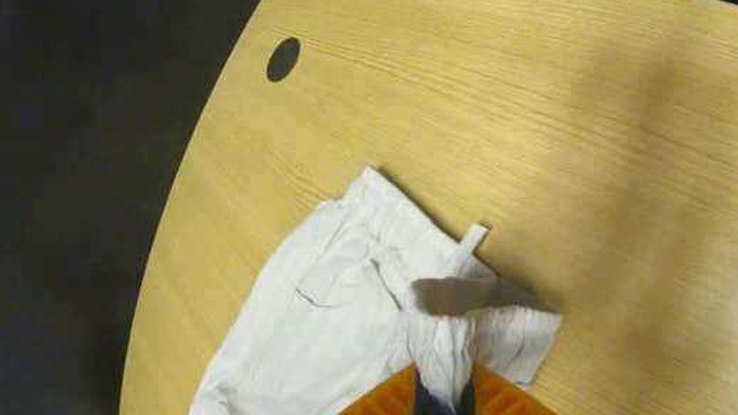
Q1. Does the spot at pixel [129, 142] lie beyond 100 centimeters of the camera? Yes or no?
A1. No

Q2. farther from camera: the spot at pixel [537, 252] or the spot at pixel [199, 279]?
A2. spot at pixel [199, 279]

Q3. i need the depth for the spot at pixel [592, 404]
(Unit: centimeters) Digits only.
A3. 19.4

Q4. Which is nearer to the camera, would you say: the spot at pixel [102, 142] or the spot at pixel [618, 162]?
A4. spot at pixel [618, 162]

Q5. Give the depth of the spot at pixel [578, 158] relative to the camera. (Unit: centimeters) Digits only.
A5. 22.6

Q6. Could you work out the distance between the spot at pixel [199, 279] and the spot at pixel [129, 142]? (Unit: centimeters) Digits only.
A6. 20.2

